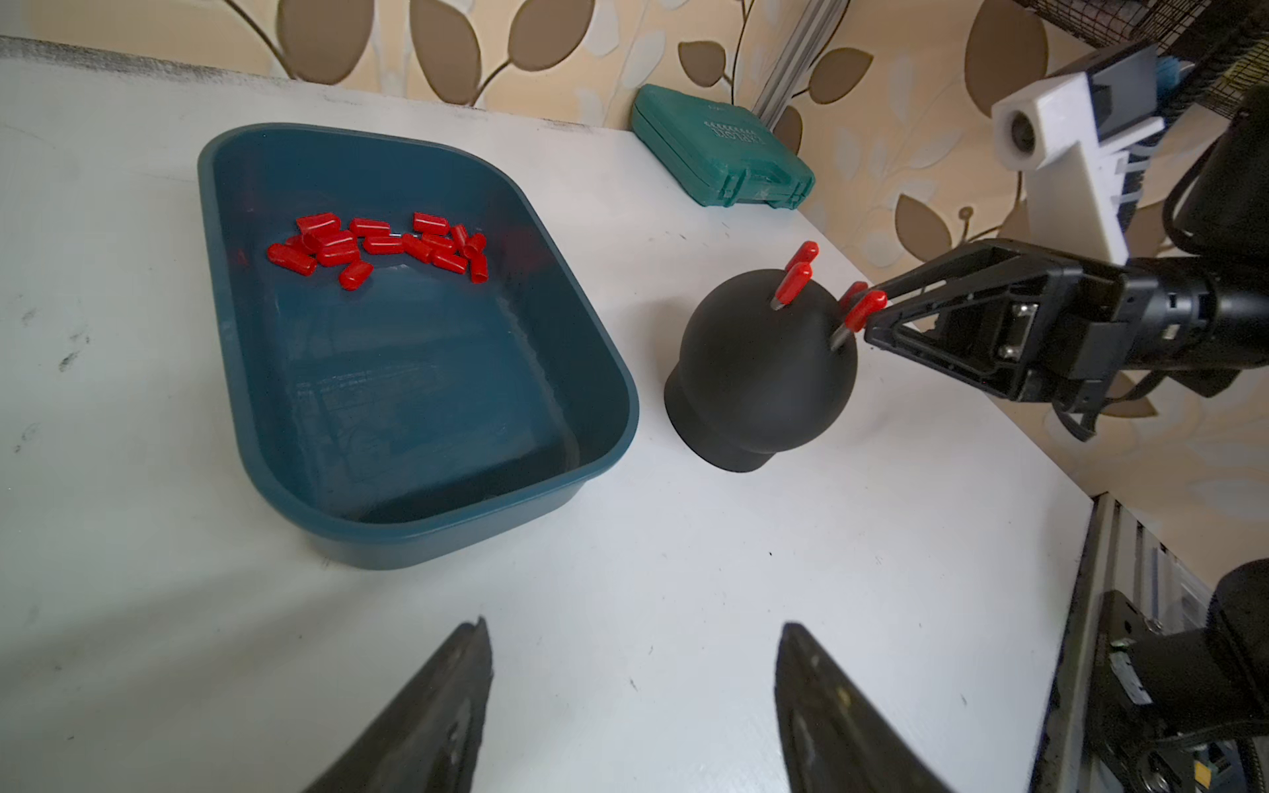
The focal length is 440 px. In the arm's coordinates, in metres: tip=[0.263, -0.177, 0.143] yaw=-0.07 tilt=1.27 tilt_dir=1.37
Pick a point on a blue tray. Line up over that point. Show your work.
Blue tray: at (433, 400)
Where the gripper would land: (509, 745)
Error right in the picture: about -0.076 m
Error up in the picture: about 0.148 m
Picture right, in the arm's axes = (cos(yaw), sin(yaw)) = (cos(-0.07), sin(-0.07)) = (0.998, -0.070)
Picture up, in the arm's axes = (-sin(yaw), cos(yaw)) = (0.070, 0.998)
Move = error right * picture right + error up * picture up = -0.076 * (0.998, -0.070) + 0.148 * (0.070, 0.998) = (-0.065, 0.153) m
Goal = tip + move = (0.263, -0.177) + (-0.065, 0.153) = (0.198, -0.024) m
Distance to move = sqrt((-0.065)^2 + 0.153^2) = 0.166 m
Lined up before moving (within 0.02 m)? 0.166 >= 0.02, so no
